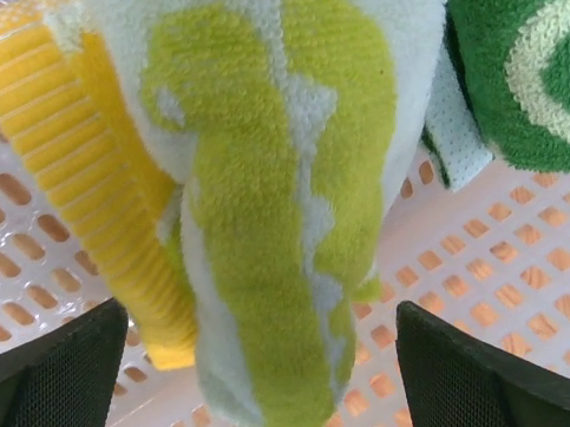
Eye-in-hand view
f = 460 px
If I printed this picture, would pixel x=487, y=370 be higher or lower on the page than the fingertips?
lower
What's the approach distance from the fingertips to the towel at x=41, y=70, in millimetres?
about 9 millimetres
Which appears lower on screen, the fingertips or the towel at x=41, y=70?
the fingertips
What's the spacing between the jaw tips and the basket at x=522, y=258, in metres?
about 0.092 metres
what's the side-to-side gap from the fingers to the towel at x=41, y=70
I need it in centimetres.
4.5 centimetres to the left
